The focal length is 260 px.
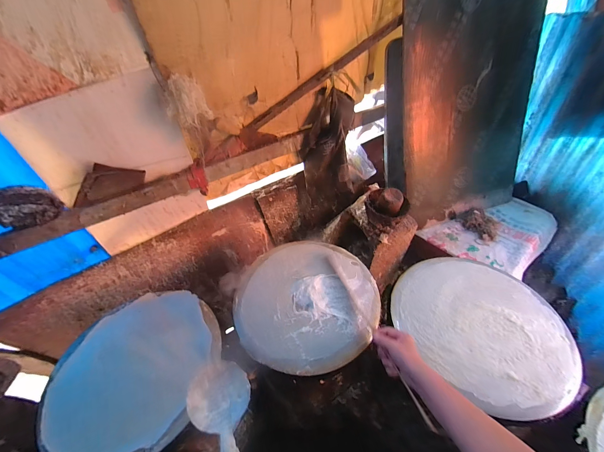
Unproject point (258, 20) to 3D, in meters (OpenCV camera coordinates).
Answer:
(-0.097, -0.459, 0.584)

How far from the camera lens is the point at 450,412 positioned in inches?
16.51

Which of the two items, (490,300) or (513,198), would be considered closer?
(490,300)

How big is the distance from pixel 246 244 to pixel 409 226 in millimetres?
612

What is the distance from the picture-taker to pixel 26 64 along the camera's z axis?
1.506 feet

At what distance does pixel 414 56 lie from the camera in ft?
2.53

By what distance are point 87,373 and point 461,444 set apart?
730mm

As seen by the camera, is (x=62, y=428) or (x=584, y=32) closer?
(x=62, y=428)

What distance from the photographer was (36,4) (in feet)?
1.41

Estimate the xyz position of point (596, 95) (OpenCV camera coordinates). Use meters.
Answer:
(0.913, -0.403, 0.812)

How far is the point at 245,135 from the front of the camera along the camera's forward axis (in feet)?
2.46

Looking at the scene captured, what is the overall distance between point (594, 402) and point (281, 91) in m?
1.01

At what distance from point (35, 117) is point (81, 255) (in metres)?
0.39

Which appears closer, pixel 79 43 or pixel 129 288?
pixel 79 43

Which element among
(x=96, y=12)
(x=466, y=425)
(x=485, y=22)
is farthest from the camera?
(x=485, y=22)

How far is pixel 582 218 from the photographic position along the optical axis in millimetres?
987

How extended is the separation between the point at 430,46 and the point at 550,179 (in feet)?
2.37

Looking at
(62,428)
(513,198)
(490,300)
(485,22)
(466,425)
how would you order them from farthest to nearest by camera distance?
1. (513,198)
2. (485,22)
3. (490,300)
4. (62,428)
5. (466,425)

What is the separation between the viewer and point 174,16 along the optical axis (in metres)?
0.50

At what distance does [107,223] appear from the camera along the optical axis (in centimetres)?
72.4

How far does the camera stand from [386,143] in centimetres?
102.0

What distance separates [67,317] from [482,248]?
1.40m

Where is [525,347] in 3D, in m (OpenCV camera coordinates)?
(0.483, 0.264, 0.567)
